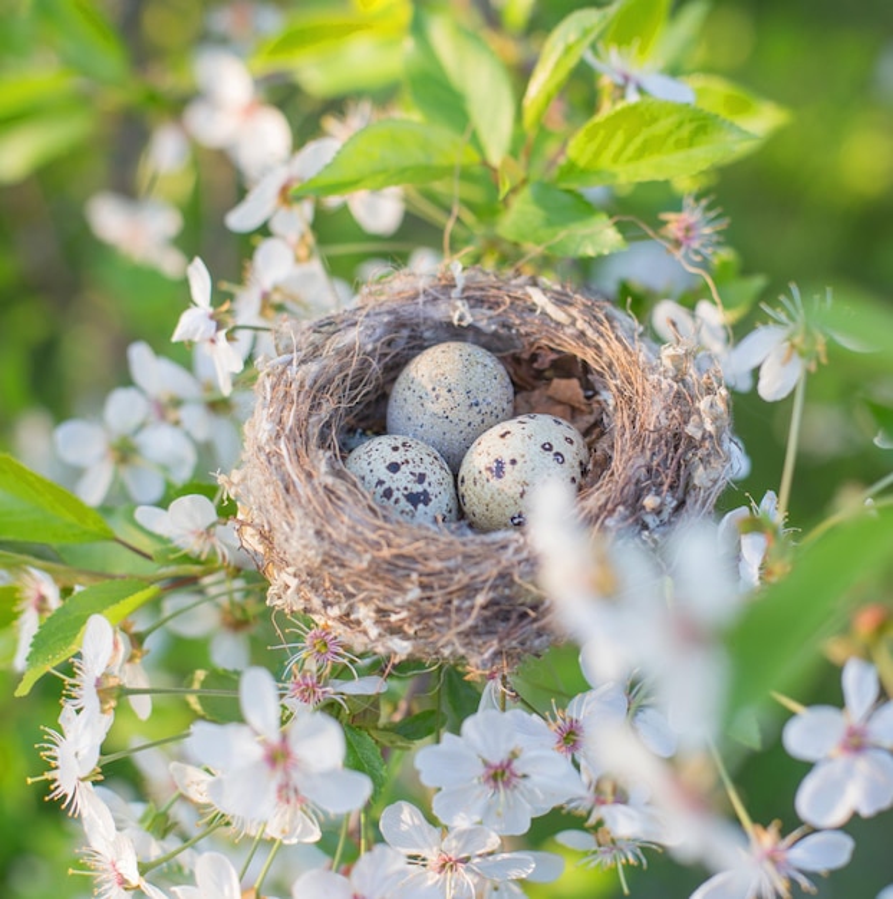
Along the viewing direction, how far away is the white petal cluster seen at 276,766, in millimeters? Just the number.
265
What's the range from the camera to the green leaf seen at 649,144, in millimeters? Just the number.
324
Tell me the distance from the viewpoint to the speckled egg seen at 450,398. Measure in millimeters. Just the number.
351
